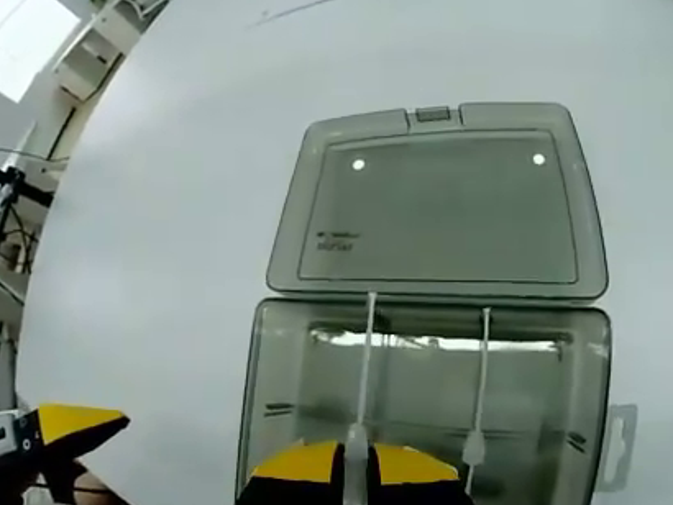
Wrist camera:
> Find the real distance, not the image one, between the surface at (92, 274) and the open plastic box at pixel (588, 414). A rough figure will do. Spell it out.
Forty-seven centimetres
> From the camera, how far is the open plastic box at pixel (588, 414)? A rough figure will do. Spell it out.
Ten centimetres
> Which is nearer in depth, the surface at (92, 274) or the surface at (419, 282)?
The surface at (419, 282)
